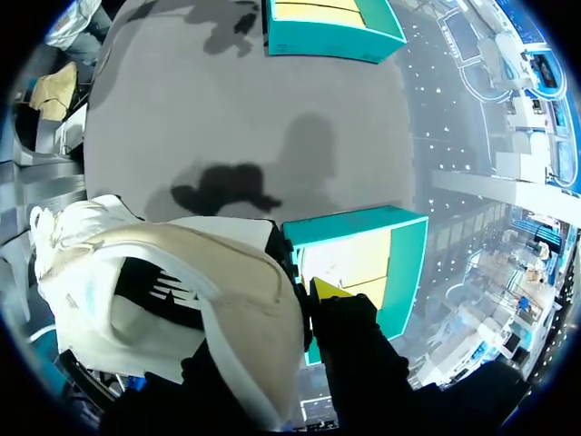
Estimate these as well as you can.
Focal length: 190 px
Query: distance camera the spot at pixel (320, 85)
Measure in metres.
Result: I'd estimate 0.386 m.
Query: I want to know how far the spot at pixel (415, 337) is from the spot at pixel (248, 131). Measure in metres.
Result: The distance is about 1.116 m.
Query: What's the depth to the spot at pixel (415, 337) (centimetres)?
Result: Depth: 66.8 cm.
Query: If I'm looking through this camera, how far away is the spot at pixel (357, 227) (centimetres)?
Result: The depth is 34.6 cm.
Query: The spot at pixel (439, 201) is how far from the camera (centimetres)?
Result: About 50.4 cm.
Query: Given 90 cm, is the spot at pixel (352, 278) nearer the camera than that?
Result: Yes.
